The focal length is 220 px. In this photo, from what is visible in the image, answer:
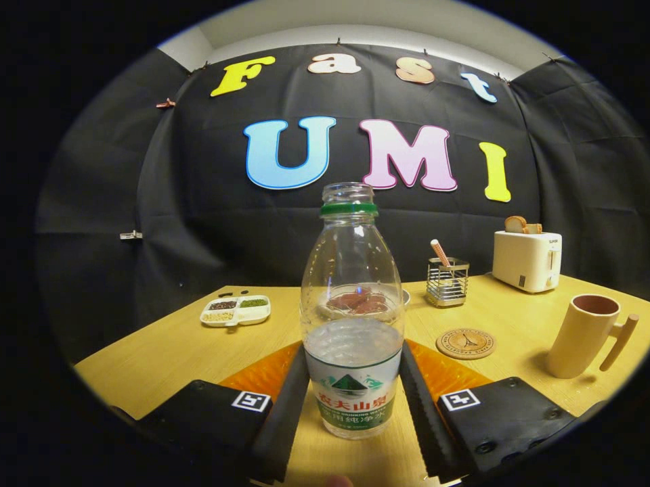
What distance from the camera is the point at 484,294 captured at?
0.412 meters

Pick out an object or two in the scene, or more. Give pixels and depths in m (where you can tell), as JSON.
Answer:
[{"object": "coaster", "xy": [466, 344], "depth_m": 0.221}, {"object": "cup", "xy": [586, 335]}, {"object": "table", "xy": [176, 351]}, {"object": "bottle", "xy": [353, 318], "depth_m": 0.101}]

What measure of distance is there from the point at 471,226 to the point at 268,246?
69.5 centimetres

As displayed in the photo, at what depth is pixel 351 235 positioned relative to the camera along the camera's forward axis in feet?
0.359

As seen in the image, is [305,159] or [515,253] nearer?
[515,253]

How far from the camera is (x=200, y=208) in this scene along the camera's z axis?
2.151ft

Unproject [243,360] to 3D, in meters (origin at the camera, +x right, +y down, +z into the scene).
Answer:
(-0.118, 0.177, 0.248)

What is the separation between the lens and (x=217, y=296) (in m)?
0.562

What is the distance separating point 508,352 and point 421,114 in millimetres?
882

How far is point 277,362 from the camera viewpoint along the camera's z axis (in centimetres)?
10.9

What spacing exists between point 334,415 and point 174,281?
79.1cm

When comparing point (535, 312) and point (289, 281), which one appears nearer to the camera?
point (535, 312)

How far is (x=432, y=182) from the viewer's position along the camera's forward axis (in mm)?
654

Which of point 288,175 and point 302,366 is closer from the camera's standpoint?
point 302,366

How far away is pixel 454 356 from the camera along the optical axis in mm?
201

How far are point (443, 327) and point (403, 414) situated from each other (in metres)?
0.199

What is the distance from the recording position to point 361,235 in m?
0.110

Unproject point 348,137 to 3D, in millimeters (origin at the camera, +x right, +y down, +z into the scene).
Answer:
(63, -397, 646)
